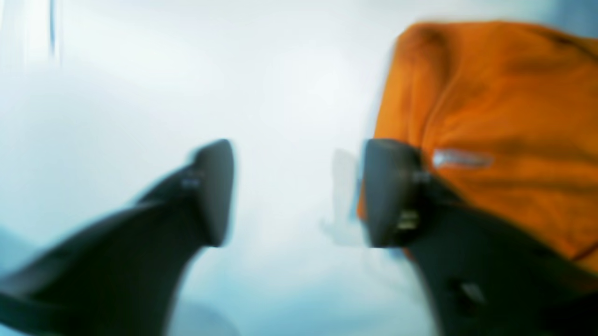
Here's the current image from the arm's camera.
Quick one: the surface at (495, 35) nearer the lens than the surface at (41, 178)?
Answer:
yes
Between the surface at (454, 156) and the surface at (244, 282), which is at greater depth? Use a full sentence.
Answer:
In terms of distance to the camera, between the surface at (454, 156) and the surface at (244, 282) the larger belongs to the surface at (244, 282).
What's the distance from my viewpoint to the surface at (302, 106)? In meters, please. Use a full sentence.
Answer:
The camera sees the surface at (302, 106) at a depth of 0.22 meters.
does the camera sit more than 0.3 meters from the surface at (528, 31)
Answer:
no
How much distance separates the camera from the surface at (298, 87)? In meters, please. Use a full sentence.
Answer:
The camera's distance to the surface at (298, 87) comes out to 0.21 meters.
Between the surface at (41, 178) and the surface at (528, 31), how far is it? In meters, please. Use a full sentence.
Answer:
The distance of the surface at (528, 31) from the surface at (41, 178) is about 0.60 meters.
